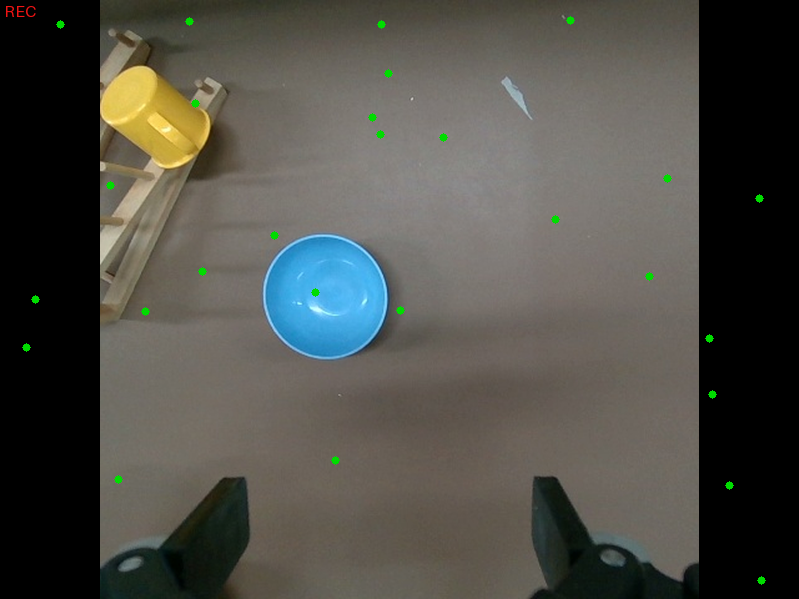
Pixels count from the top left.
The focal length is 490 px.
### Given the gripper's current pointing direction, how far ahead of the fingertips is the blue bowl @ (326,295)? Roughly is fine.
About 39 cm along the axis.

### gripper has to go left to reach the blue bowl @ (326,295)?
yes

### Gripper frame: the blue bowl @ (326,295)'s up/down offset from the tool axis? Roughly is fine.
4 cm up in the tool frame.

